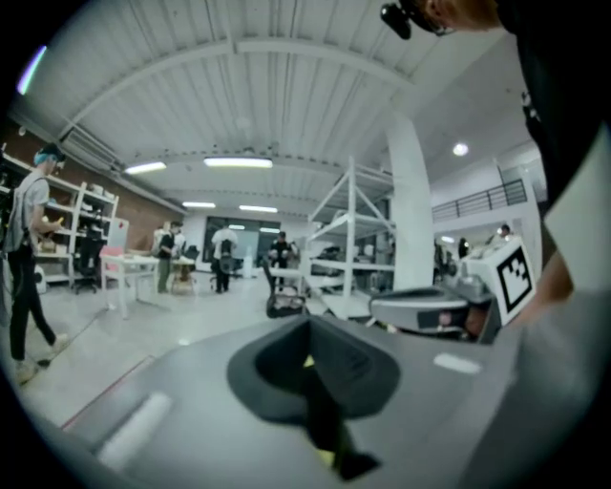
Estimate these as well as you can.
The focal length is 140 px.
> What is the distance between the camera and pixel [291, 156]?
It's about 246.7 centimetres away.
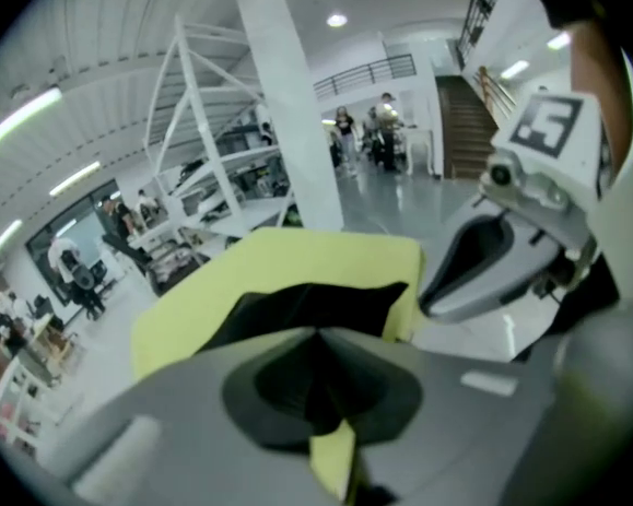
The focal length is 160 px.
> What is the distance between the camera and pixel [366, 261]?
It's about 37.2 centimetres away.
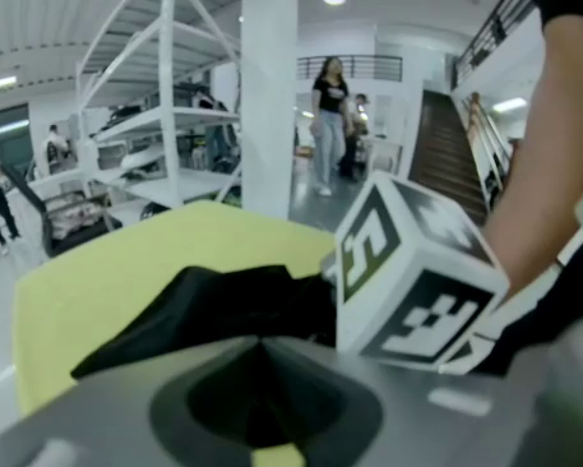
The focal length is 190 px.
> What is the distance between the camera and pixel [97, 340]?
It's about 15.7 centimetres away.
